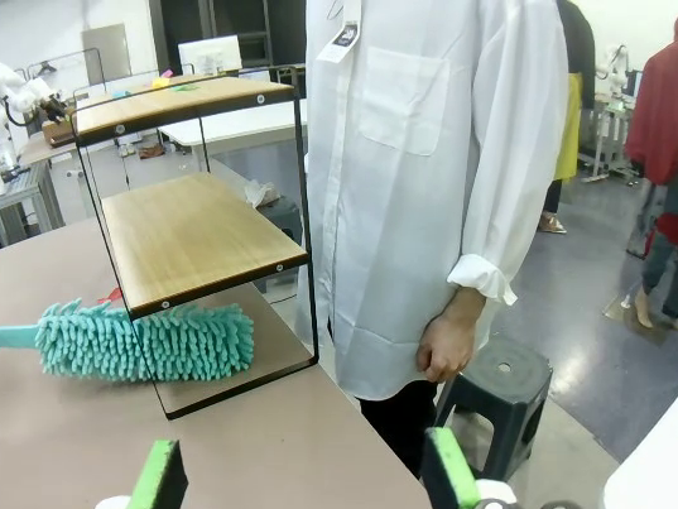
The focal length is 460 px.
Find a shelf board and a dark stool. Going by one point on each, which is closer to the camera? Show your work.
Shelf board: pixel (187, 240), depth ≈ 55.3 cm
Dark stool: pixel (504, 384), depth ≈ 109.9 cm
Comparison: 55.3 < 109.9
Answer: shelf board
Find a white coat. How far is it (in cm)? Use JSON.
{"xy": [437, 123], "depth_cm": 51.4}
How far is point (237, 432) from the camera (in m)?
0.503
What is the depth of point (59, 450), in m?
0.494
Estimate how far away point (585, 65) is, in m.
1.988
